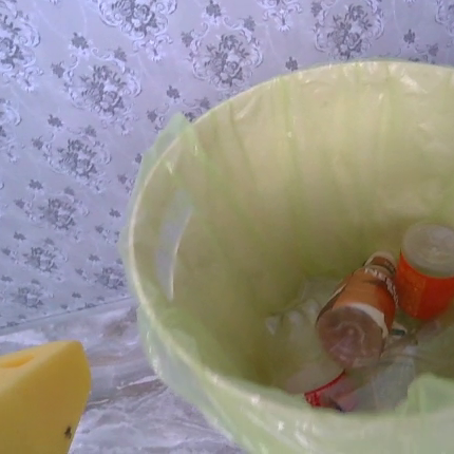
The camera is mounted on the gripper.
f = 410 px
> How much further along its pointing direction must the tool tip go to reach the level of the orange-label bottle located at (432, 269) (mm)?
The orange-label bottle located at (432, 269): 221 mm.
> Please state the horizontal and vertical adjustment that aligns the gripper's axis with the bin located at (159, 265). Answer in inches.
The alignment correction needed for the bin located at (159, 265) in the tool frame is 3.0 in to the left and 2.7 in down.
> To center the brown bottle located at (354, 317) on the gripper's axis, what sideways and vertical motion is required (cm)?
The in-plane displacement from the gripper axis to the brown bottle located at (354, 317) amounts to 5.2 cm to the right and 14.6 cm down.
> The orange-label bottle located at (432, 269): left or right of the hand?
I'd say right.
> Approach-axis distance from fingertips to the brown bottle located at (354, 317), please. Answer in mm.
Roughly 181 mm ahead of the tips.
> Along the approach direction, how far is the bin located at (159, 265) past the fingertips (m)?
0.137 m.
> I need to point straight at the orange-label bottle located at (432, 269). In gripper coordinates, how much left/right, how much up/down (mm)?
Move the gripper 123 mm to the right and 129 mm down.
